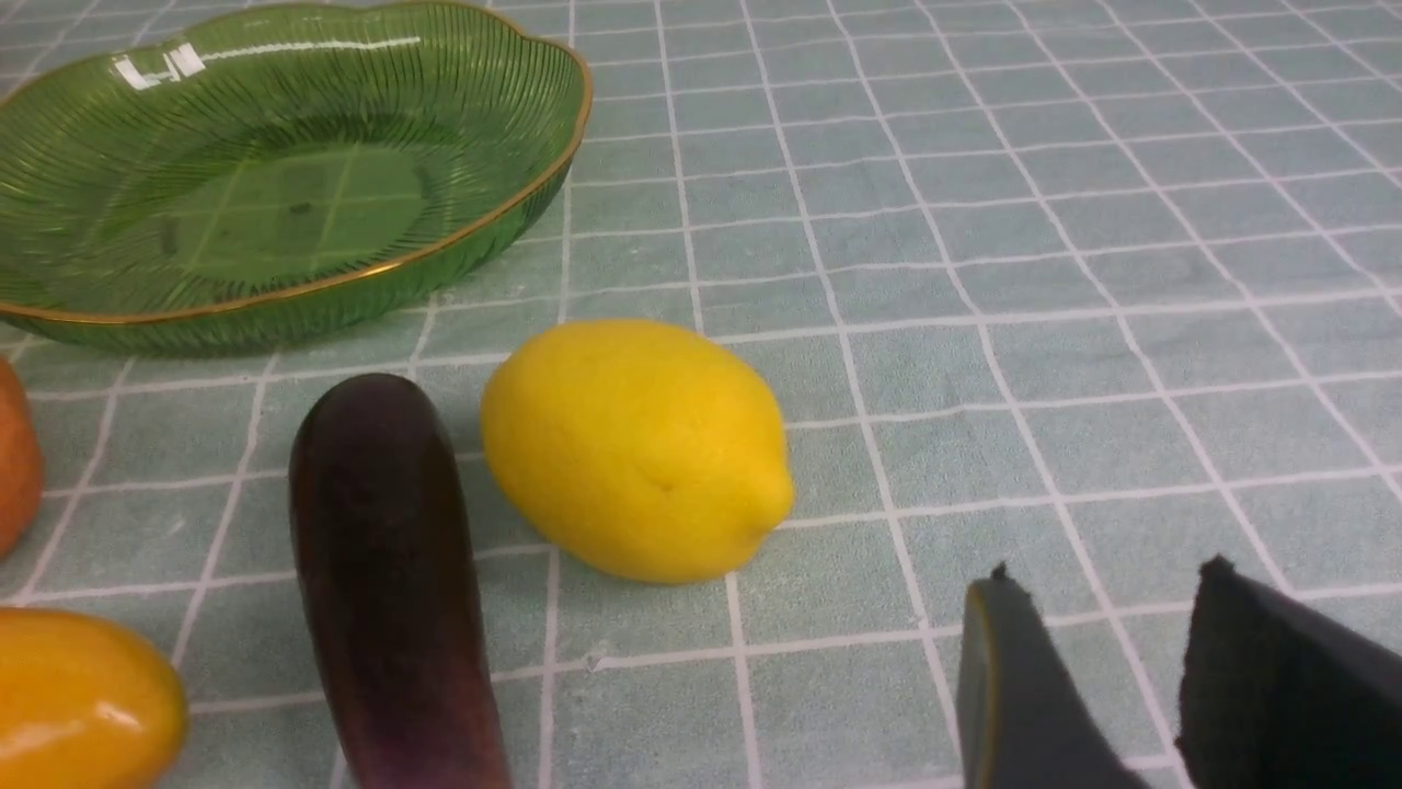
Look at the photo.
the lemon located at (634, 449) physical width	7.9 cm.
